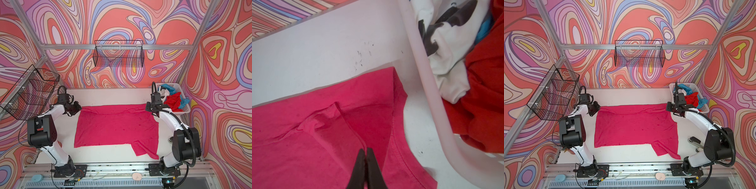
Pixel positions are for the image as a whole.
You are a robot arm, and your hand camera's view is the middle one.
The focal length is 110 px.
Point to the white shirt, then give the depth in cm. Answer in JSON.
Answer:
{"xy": [448, 54], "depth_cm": 15.6}

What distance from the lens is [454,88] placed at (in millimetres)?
153

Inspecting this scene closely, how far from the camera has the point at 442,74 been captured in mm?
178

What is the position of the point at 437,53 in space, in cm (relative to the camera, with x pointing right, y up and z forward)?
(8.2, 5.5, 16.0)

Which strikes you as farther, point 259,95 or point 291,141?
point 259,95

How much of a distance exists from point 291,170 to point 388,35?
37.7cm

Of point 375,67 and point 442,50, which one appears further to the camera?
point 375,67

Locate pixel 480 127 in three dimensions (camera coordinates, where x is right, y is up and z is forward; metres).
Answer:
(0.107, -0.032, 0.125)

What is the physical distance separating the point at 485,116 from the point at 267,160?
16.62 inches

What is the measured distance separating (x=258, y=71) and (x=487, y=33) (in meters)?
0.539

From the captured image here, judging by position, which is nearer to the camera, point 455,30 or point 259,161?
point 455,30

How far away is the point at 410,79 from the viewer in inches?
9.27

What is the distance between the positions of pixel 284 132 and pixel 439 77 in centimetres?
35.6

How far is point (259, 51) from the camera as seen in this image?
309 millimetres

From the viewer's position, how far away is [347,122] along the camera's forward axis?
8.91 inches

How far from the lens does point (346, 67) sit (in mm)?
259

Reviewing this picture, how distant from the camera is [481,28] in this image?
0.156 meters

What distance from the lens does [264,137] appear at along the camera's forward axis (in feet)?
0.800
